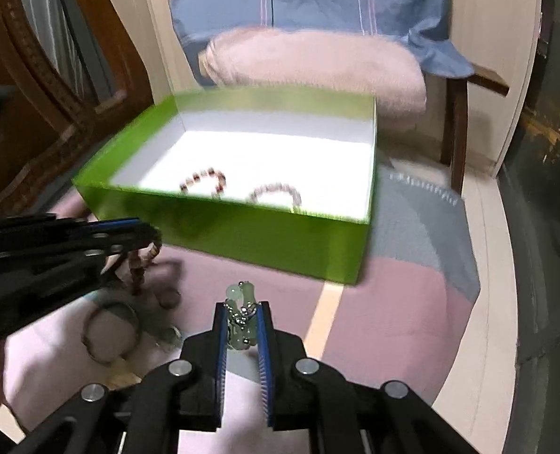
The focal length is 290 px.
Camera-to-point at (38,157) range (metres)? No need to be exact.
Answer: It's about 0.23 m away.
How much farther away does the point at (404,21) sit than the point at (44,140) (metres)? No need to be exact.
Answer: That's about 0.44 m.
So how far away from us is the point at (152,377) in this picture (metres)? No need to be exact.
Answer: I'd say 0.07 m.
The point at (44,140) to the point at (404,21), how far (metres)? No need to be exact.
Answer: It comes to 0.96 m.
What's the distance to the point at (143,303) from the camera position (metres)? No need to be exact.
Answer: Close to 0.22 m.
